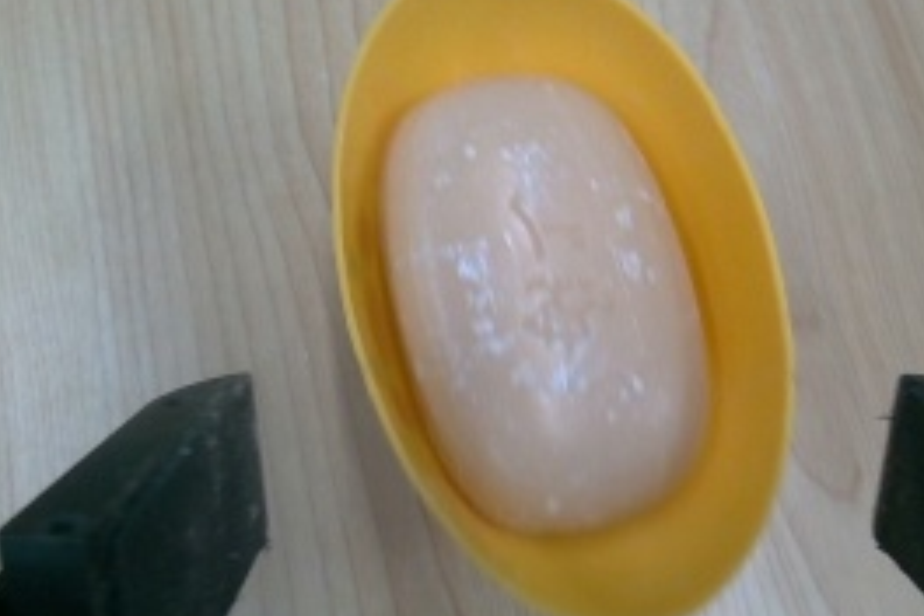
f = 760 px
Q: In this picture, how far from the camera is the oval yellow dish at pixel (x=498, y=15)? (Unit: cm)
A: 14.6 centimetres
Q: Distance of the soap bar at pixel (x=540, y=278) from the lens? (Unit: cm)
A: 13.5 centimetres
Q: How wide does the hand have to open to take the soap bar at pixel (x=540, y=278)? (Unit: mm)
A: 54 millimetres
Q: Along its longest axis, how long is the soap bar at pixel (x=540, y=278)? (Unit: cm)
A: 8.6 centimetres
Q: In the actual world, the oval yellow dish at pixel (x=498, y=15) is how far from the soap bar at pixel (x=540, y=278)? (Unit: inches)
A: 2.1 inches
